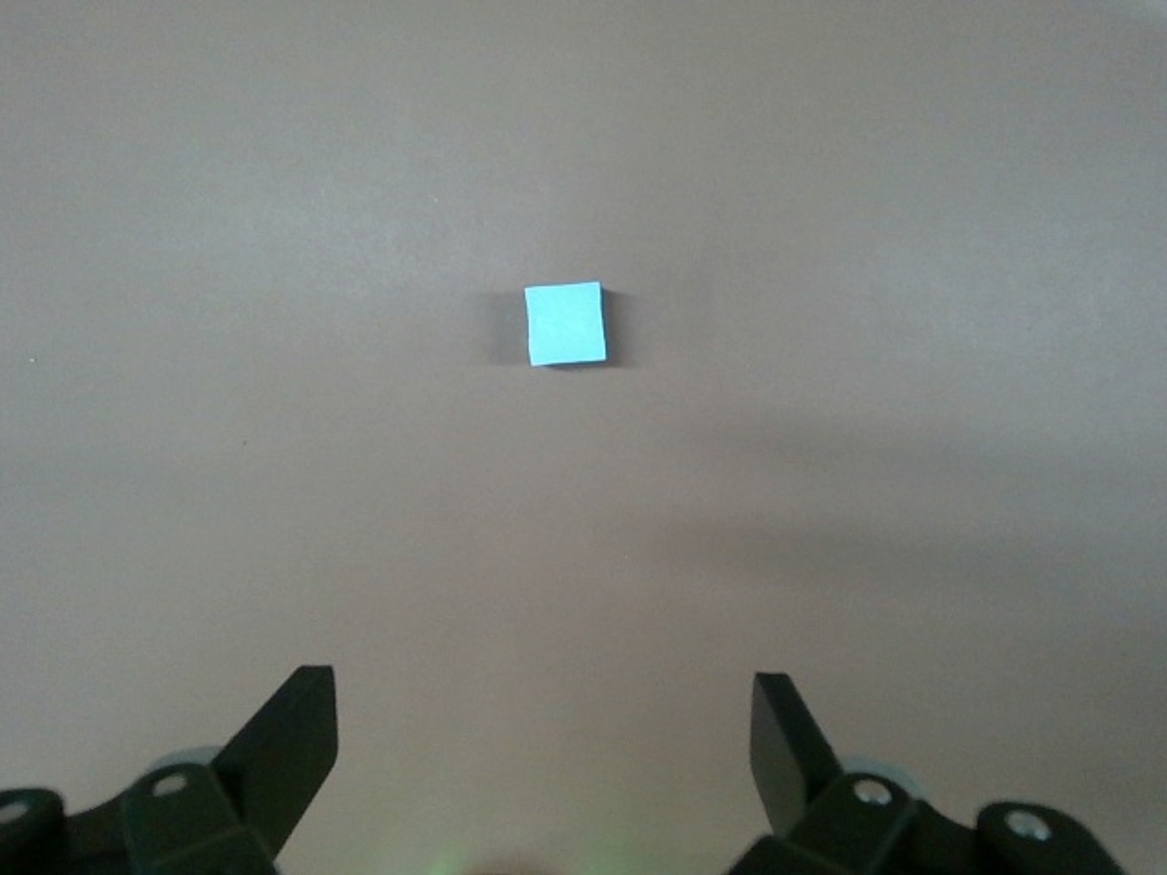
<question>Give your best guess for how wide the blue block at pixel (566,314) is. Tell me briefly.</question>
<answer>5.6 centimeters</answer>
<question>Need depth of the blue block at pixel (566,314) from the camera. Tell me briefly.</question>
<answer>Depth: 54.1 centimeters.</answer>
